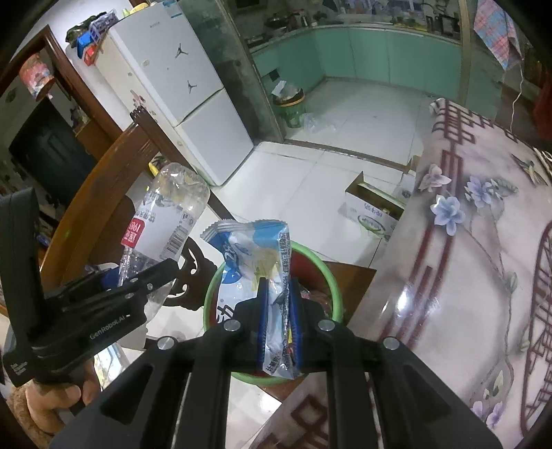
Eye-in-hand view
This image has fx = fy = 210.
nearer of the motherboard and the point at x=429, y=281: Motherboard not found.
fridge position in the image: x=179, y=86
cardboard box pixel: x=373, y=203
